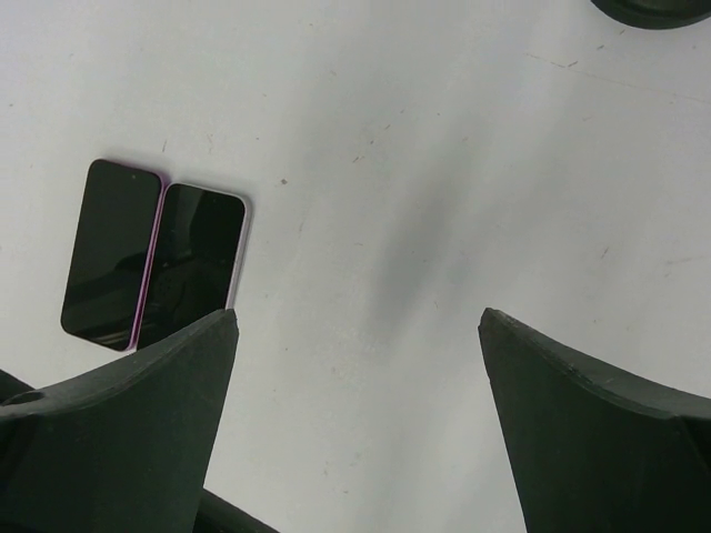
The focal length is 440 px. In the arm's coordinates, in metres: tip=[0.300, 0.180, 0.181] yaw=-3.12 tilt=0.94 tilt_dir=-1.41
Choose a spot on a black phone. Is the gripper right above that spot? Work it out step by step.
Black phone: at (122, 194)
Spot straight below the gripper: (404, 301)
Error right in the image ≈ -0.220 m
Error up in the image ≈ 0.086 m
Image right, in the arm's axes = (cos(yaw), sin(yaw)) = (cos(-3.12), sin(-3.12)) = (-1.000, -0.022)
Image up, in the arm's axes = (-sin(yaw), cos(yaw)) = (0.022, -1.000)
Move = error right × image right + error up × image up = -0.220 × (-1.000, -0.022) + 0.086 × (0.022, -1.000) = (0.222, -0.081) m
Goal = tip + move = (0.300, 0.180) + (0.222, -0.081) = (0.522, 0.099) m
Length of the move = √(0.222² + (-0.081)²) = 0.236 m
Lined up (within 0.02 m)? 0.236 ≥ 0.02, so no
